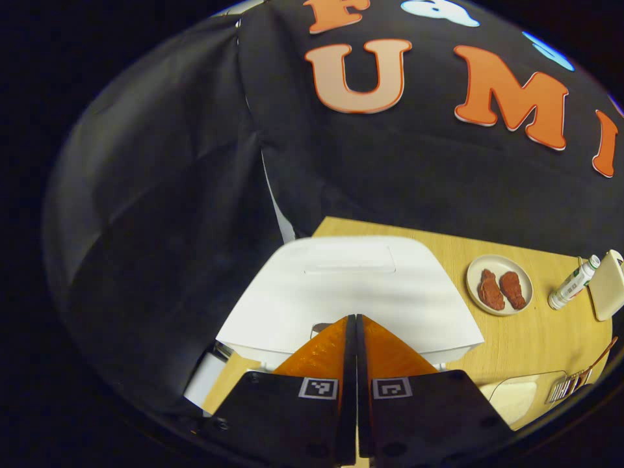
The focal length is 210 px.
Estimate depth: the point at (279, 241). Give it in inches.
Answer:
approx. 42.7 inches
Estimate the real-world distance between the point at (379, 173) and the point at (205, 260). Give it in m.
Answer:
approx. 0.682 metres
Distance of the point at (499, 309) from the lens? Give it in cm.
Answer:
approx. 28.8 centimetres
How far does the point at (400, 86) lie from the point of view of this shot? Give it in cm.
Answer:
approx. 37.7 centimetres
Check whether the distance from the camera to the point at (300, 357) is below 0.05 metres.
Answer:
no
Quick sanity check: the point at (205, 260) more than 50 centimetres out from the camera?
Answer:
yes
